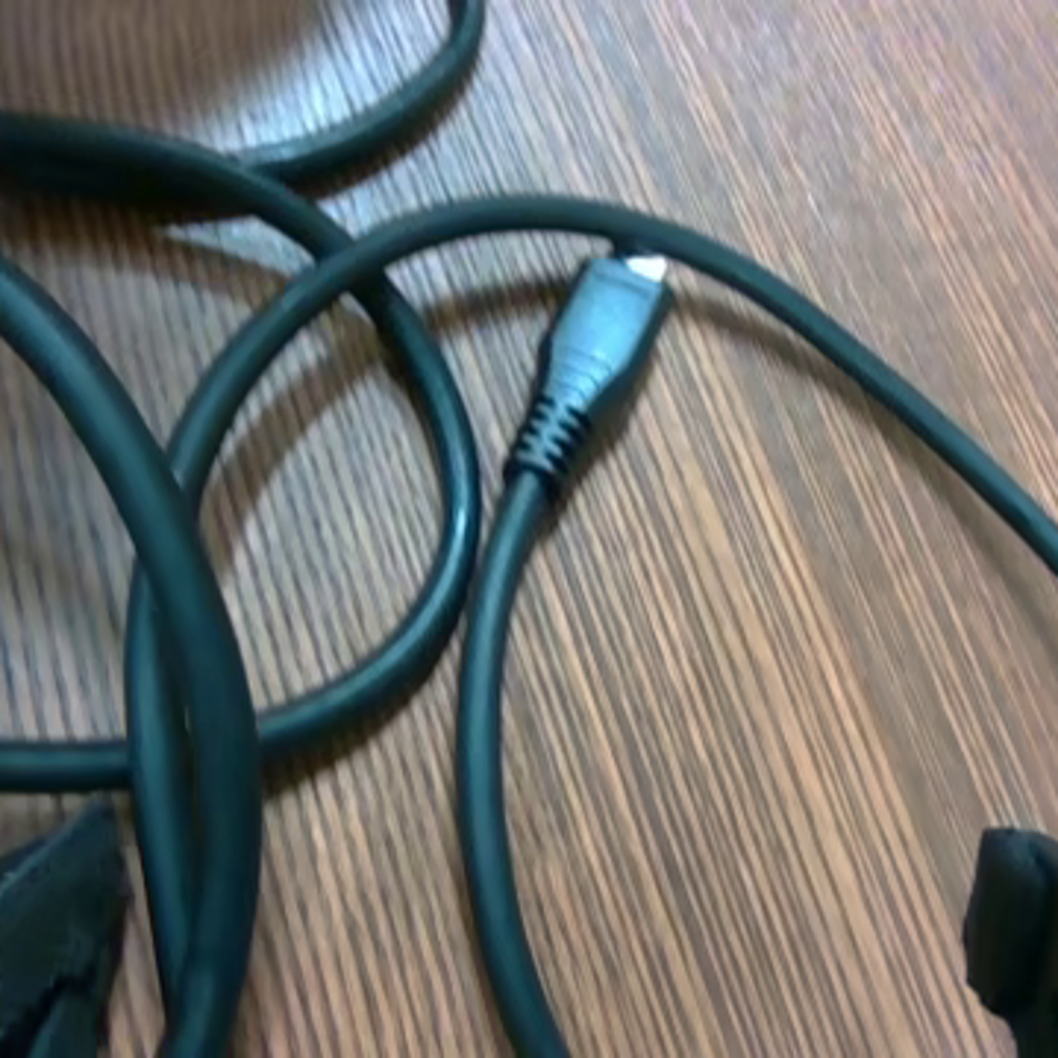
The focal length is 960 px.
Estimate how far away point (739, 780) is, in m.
0.13
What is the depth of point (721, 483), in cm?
14.5
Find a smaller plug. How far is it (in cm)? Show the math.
Pixel: (598, 348)
Endpoints: (541, 349), (636, 387)
Apparent size = √((636 − 541)² + (387 − 349)²) = 102 px
True size ≈ 1.5 cm
Distance = focal length × true size / apparent size = 960 × 1.5 / 102 = 14.1 cm
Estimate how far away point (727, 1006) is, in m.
0.12
